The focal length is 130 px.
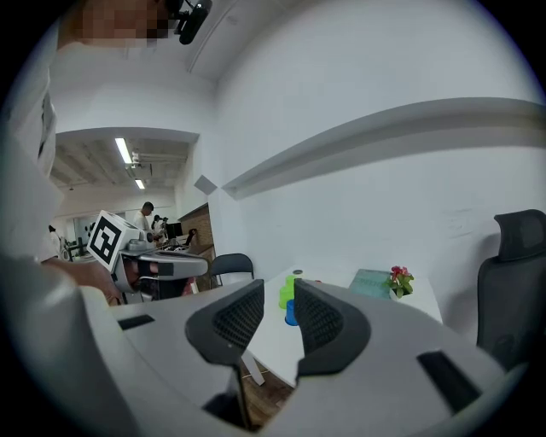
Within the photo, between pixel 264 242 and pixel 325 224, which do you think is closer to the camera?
pixel 325 224

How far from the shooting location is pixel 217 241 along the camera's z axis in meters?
1.418

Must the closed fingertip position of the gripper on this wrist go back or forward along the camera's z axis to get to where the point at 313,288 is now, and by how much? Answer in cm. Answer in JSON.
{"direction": "back", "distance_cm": 1.9}

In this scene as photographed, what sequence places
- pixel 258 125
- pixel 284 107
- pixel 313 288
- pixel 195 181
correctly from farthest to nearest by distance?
pixel 195 181
pixel 258 125
pixel 284 107
pixel 313 288

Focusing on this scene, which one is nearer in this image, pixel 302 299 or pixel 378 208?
pixel 302 299

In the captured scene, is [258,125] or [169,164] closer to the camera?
[258,125]

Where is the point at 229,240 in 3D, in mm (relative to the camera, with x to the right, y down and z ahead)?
(-499, 242, 1301)

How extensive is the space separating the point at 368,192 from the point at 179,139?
1.816 metres

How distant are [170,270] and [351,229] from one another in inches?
28.22

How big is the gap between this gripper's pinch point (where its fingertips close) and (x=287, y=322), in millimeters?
422

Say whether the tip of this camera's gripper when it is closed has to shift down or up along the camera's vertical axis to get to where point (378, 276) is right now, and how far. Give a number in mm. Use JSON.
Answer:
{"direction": "down", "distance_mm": 224}

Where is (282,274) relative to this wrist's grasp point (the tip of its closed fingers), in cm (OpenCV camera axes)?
(4.7, 30.8, 66.8)

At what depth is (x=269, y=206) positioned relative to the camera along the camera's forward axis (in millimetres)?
1011

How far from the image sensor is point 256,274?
126.6 centimetres

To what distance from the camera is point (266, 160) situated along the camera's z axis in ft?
2.528

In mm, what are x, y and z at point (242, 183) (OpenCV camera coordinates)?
(-328, -332, 1210)

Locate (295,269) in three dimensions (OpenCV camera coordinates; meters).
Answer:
(0.126, 0.345, 0.817)

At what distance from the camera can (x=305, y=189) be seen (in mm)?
774

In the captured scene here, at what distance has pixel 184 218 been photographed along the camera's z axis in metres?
3.904

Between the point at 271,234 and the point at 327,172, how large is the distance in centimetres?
61.6

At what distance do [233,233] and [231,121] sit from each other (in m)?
1.108

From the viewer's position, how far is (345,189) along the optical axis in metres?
0.615

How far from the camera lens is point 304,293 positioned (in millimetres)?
91

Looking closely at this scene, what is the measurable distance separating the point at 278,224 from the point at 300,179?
366 millimetres

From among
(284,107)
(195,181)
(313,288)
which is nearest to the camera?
(313,288)

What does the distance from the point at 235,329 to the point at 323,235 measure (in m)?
0.731

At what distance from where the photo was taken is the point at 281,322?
0.395 metres
